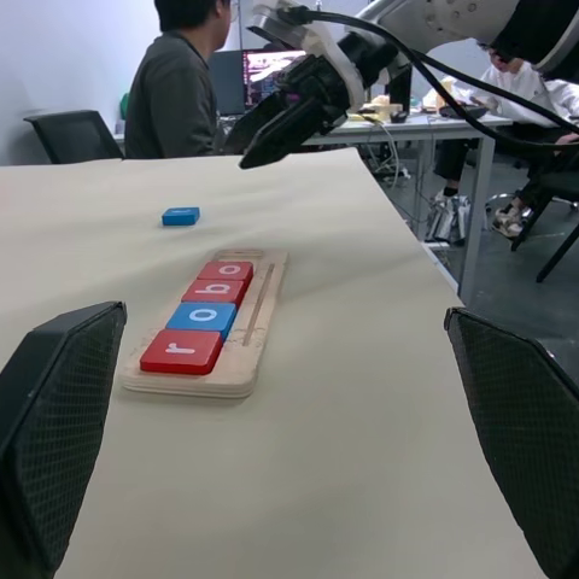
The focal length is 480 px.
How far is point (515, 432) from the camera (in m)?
0.07
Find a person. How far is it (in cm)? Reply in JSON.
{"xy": [175, 85], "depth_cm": 94.4}
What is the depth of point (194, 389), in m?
0.19
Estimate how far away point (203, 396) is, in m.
0.19
